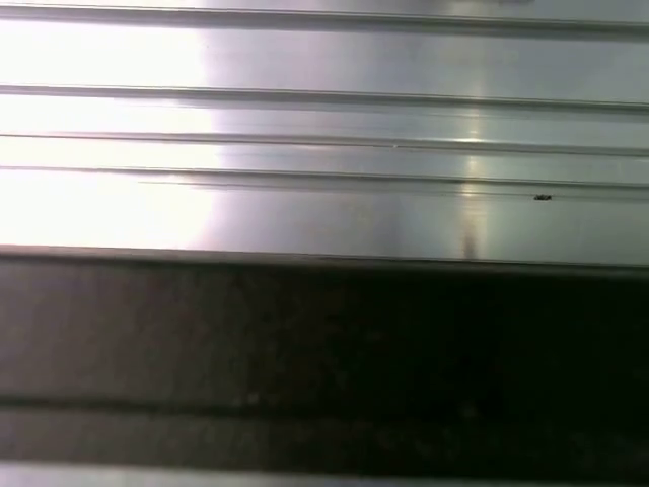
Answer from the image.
Q1. So how far away from us is the point at column 114, row 184 in this picture?
1) 20.2 cm
2) 10.9 cm
3) 37.5 cm
A1. 1) 20.2 cm

Q2. Distance of the point at column 32, row 43 from the lens?
1) 35.5 cm
2) 115.6 cm
3) 19.7 cm
4) 64.1 cm
A2. 3) 19.7 cm

Q3. What's the z-distance of the point at column 479, row 135 from the camera?
1) 9.9 cm
2) 20.0 cm
A3. 2) 20.0 cm

Q4. How far does the point at column 482, row 222 lie from the point of view of this shot?
1) 20.0 cm
2) 43.3 cm
A4. 1) 20.0 cm

Q5. Estimate, in the real 3D scene, the distance from the point at column 550, row 102 to the point at column 482, row 222.
1) 6.8 cm
2) 3.0 cm
3) 4.5 cm
4) 10.3 cm
A5. 1) 6.8 cm

